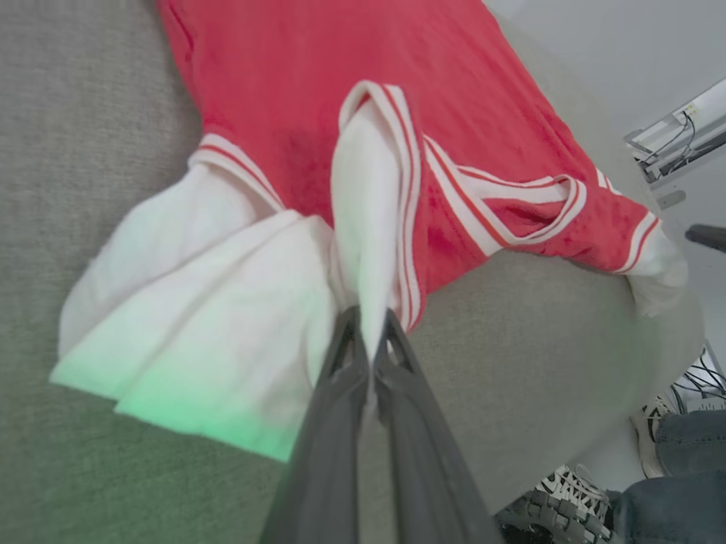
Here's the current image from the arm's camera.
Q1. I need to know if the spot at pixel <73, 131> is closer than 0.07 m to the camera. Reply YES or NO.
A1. NO

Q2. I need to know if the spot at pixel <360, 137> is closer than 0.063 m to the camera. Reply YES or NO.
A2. NO

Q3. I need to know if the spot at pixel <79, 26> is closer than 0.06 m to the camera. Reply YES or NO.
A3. NO

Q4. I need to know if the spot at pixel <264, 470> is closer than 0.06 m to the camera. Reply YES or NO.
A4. NO

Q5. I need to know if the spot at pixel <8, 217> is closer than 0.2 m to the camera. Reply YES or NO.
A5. YES

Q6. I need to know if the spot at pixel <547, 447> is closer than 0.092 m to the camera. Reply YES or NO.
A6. NO

